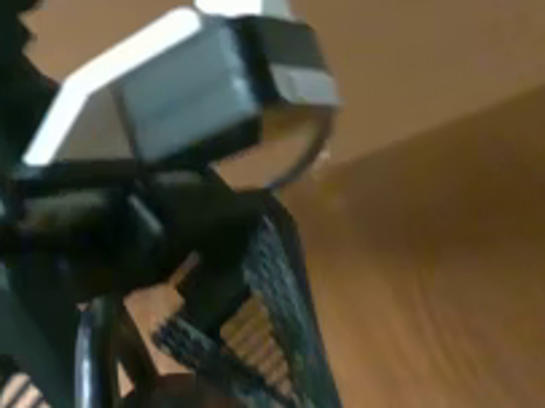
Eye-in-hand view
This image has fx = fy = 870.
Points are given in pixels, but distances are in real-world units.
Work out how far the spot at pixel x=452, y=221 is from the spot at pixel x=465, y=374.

218mm

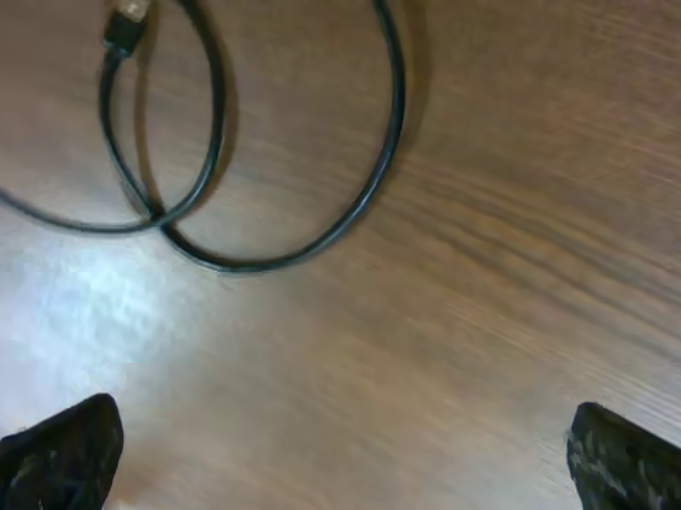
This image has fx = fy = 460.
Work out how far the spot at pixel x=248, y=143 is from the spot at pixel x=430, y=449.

179mm

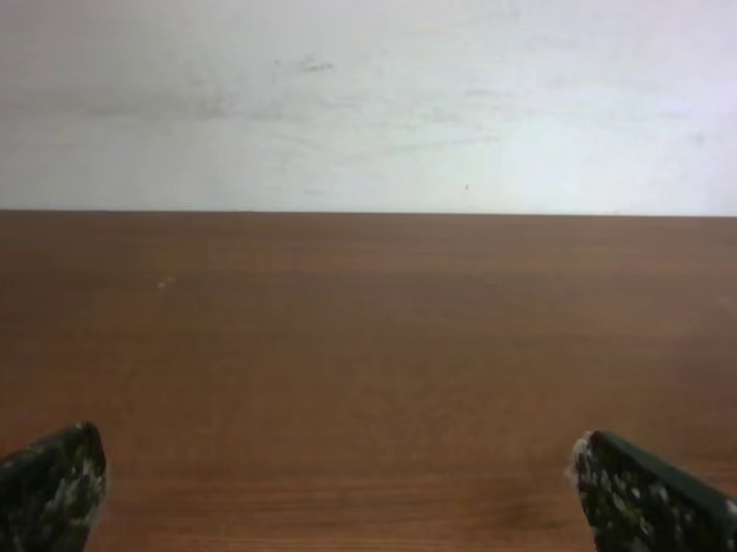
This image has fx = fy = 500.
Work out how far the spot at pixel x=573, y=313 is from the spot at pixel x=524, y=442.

169mm

